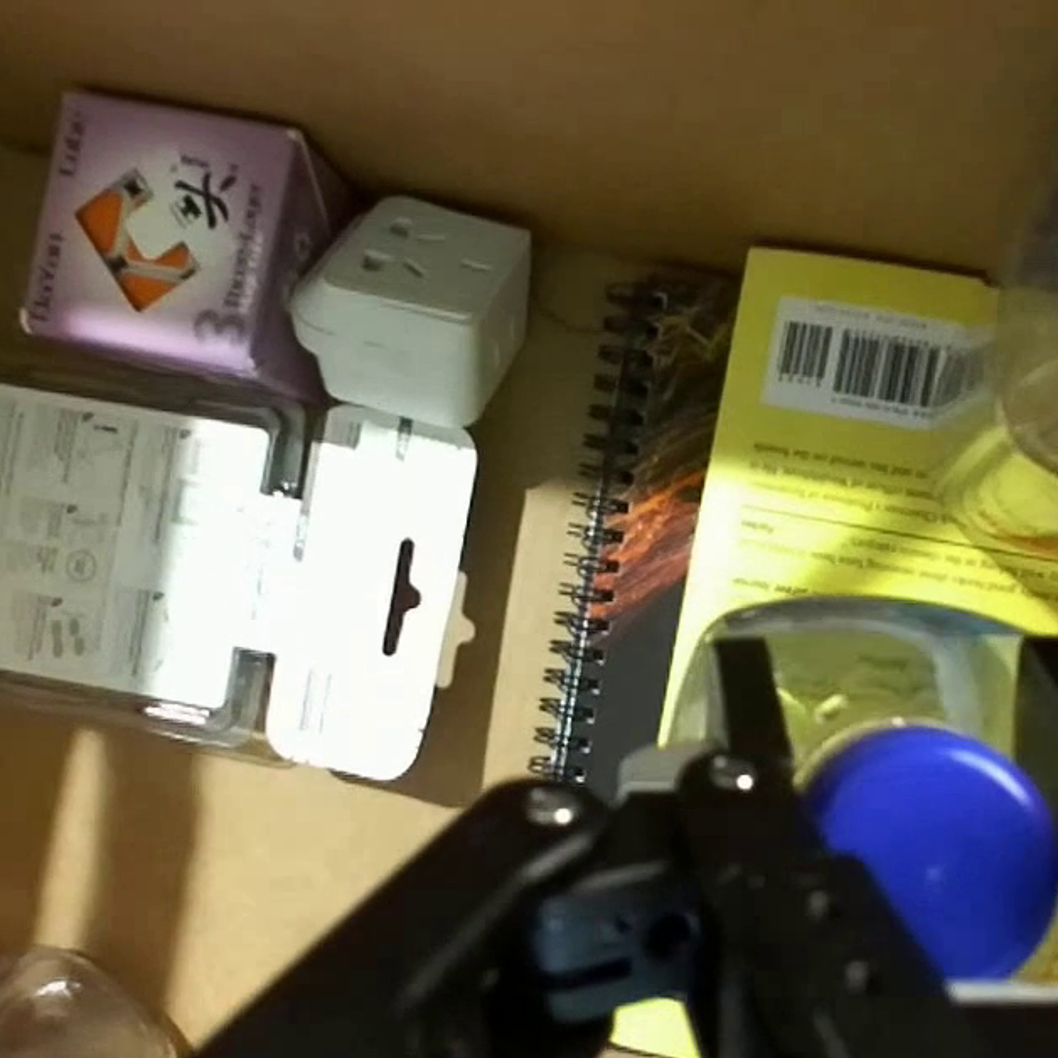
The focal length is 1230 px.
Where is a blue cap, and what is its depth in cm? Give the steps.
Position in the image: (935, 851)
Opposite edges: (863, 736), (1041, 941)
Size in the image = sqrt((1041 - 863)**2 + (941 - 736)**2) = 271 px
Real size ~ 3.0 cm
Distance = focal length * real size / size in the image = 1230 * 3.0 / 271 = 13.6 cm
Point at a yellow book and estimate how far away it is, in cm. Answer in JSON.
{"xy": [826, 507], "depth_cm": 31.1}
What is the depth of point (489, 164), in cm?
30.1
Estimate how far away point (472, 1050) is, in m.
0.099
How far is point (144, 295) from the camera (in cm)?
30.3
